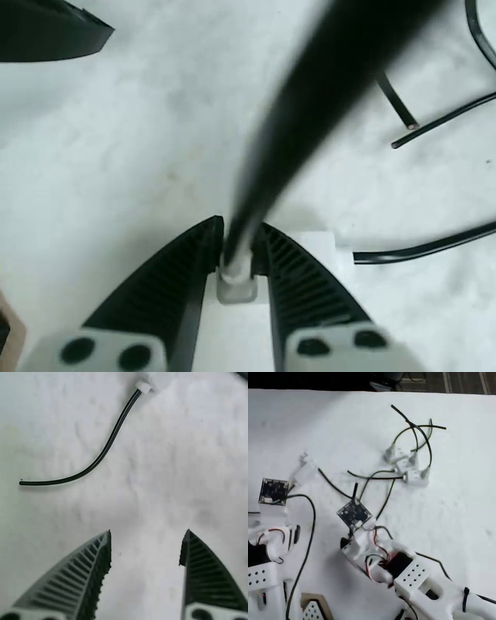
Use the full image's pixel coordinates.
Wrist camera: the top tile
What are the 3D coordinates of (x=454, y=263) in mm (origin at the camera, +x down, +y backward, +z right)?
(36, -155, 92)

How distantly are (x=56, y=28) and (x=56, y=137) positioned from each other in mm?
88

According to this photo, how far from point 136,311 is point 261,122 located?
0.113 metres

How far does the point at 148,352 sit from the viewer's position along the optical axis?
0.072m

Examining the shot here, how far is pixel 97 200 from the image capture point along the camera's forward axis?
0.555 ft

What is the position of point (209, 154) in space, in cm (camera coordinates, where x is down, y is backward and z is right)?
(-1.3, -17.2, -1.7)

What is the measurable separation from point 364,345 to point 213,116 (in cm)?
12.9

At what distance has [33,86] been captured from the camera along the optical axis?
0.606 feet

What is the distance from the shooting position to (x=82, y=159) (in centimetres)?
17.4

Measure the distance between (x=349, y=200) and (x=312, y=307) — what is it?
0.278ft

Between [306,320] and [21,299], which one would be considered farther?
[21,299]

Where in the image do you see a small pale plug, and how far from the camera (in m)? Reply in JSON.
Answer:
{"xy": [236, 271], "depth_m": 0.122}

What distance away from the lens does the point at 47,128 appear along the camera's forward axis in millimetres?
179

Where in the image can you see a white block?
(313, 245)

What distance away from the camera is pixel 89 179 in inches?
6.77

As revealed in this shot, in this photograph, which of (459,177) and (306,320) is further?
(459,177)

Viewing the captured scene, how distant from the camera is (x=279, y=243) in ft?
0.396

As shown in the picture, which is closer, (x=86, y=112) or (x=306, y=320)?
(x=306, y=320)

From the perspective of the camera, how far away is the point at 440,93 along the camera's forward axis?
0.173 meters
